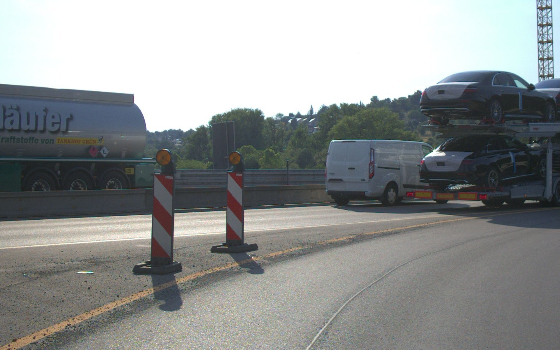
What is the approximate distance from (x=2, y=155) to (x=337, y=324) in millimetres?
20267

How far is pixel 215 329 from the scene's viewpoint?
27.8 ft

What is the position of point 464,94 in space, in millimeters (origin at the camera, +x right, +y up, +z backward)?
(4895, 2007, -26231)

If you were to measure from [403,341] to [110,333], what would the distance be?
2424mm

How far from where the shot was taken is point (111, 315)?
918 centimetres

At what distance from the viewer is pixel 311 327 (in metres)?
8.69

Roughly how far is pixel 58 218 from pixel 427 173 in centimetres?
987

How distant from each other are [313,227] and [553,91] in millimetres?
13087

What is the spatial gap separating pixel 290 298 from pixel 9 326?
3.05 m

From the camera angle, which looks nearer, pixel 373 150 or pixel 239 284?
pixel 239 284

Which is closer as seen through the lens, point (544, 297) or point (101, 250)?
point (544, 297)

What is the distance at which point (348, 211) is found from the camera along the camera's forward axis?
86.0ft

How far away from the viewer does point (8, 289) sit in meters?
10.8

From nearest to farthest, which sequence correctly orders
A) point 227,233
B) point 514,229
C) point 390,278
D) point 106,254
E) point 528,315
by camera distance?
point 528,315, point 390,278, point 106,254, point 227,233, point 514,229

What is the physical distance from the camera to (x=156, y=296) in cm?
1036

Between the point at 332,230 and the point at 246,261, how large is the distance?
6162mm

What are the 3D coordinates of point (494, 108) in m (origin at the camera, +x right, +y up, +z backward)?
(5.74, 1.68, -26.53)

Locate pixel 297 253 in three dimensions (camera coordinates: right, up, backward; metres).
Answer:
(0.29, -1.23, -15.01)

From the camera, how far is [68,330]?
27.5ft

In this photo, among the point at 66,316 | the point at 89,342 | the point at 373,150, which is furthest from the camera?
the point at 373,150

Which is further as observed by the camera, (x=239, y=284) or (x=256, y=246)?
(x=256, y=246)

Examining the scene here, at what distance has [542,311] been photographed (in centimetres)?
980

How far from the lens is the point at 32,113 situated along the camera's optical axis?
28049mm
